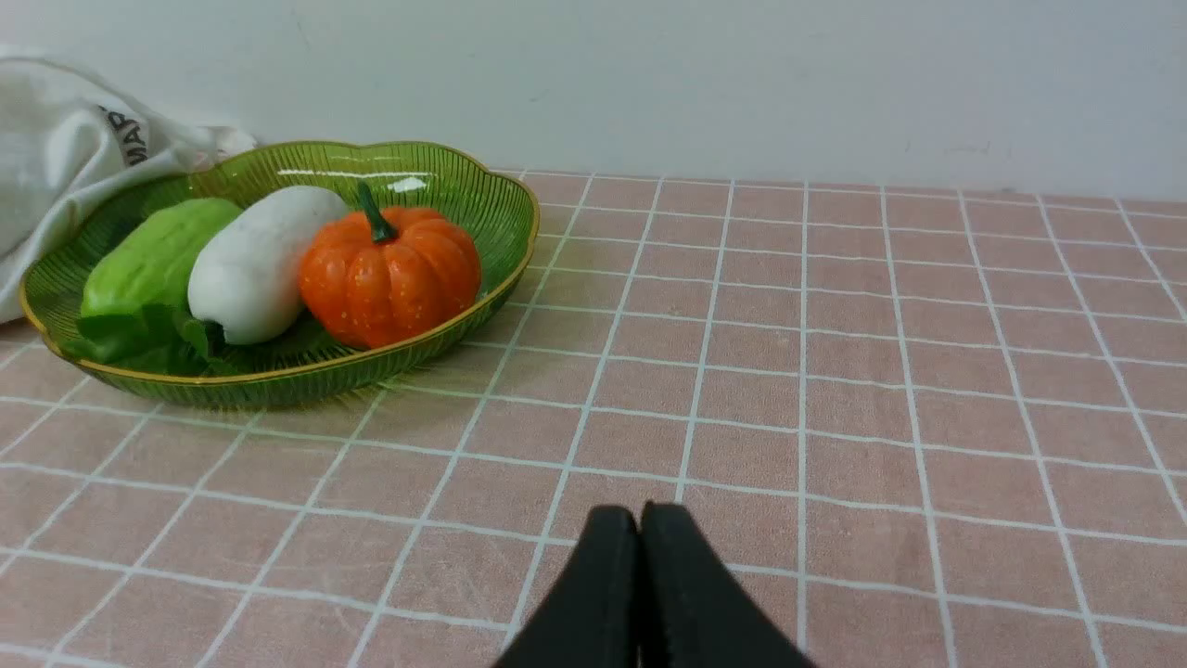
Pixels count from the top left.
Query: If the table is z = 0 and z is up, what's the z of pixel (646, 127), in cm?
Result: About 3.2 cm
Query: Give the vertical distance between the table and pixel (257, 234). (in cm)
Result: About 5.2 cm
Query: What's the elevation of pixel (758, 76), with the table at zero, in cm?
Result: About 7.0 cm
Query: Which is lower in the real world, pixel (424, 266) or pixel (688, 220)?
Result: Pixel (688, 220)
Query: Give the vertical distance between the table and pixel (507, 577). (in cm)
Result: About 0.0 cm
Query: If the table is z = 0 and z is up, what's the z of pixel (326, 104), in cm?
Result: About 4.0 cm
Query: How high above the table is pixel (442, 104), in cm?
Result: About 4.3 cm
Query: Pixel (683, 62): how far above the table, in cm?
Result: About 7.7 cm
